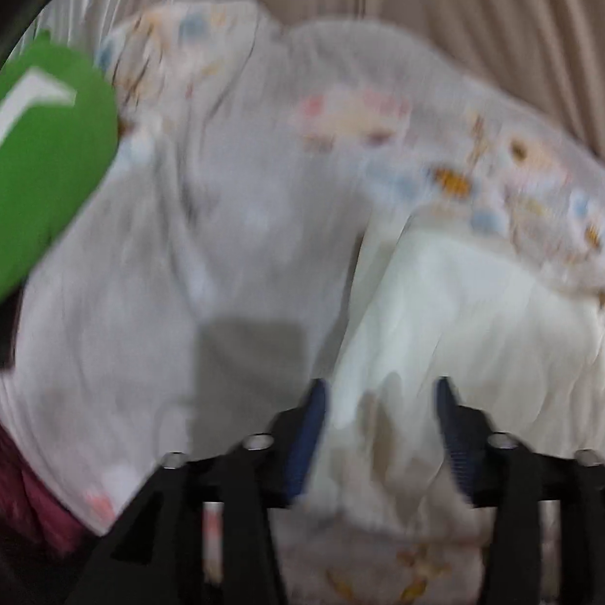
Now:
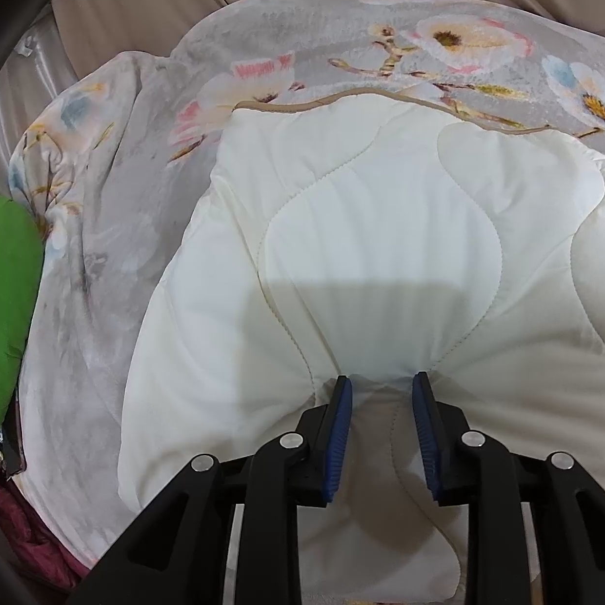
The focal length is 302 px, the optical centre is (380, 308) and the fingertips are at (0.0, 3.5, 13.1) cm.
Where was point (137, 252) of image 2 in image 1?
[266, 213]
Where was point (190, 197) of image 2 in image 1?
[325, 195]
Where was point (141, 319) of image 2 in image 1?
[272, 276]
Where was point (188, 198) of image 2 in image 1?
[323, 194]
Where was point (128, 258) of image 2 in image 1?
[253, 212]
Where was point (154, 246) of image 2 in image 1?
[288, 219]
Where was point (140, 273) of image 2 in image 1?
[272, 236]
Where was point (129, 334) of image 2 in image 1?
[254, 284]
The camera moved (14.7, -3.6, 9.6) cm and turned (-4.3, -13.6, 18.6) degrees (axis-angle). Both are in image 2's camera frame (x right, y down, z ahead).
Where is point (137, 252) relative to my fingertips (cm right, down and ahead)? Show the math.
In image 1: (266, 213)
Lens distortion: too large to triangulate
Depth ~ 20.9 cm
Right of the camera ~ -22.5 cm
Down from the camera ~ -5.1 cm
Offset = (right, down, depth) - fingertips = (-22.5, -5.1, 20.9) - (0.0, 3.5, 13.1) = (-22.5, -8.6, 7.8) cm
Is that point where the fingertips would close? no
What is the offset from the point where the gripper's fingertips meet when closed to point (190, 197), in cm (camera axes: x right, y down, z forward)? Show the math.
In image 1: (325, 195)
Lens distortion: too large to triangulate
Depth ~ 22.6 cm
Right of the camera ~ -17.7 cm
Down from the camera ~ -10.3 cm
Offset = (right, down, depth) - fingertips = (-17.7, -10.3, 22.6) - (0.0, 3.5, 13.1) = (-17.7, -13.8, 9.5) cm
Is that point where the fingertips would close? no
